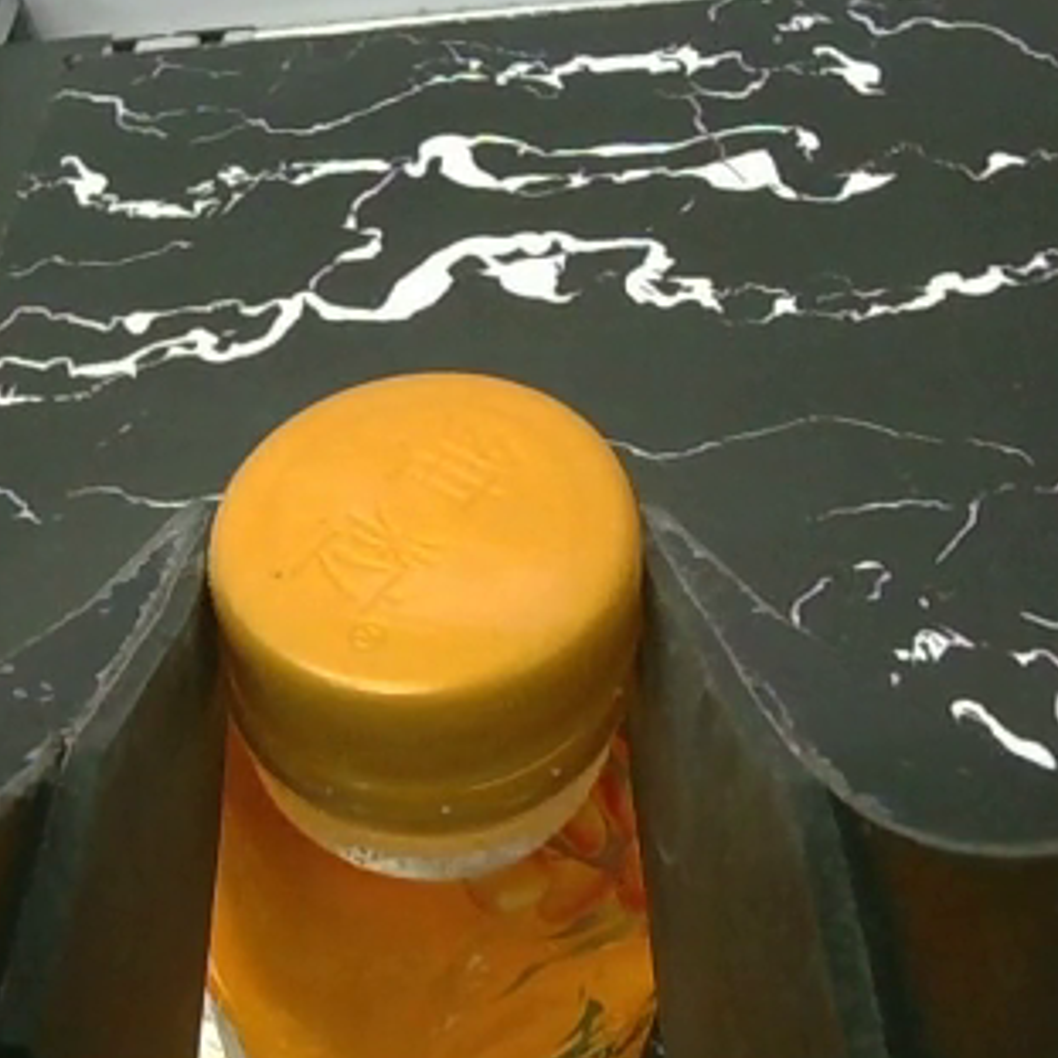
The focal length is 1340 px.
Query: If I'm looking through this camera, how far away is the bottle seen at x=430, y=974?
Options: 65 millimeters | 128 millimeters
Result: 128 millimeters
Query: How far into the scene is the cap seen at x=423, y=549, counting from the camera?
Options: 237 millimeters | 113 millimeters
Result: 113 millimeters
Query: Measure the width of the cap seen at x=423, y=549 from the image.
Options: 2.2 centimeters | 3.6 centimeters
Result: 3.6 centimeters
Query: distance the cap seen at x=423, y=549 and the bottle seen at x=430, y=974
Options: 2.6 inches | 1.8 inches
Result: 1.8 inches
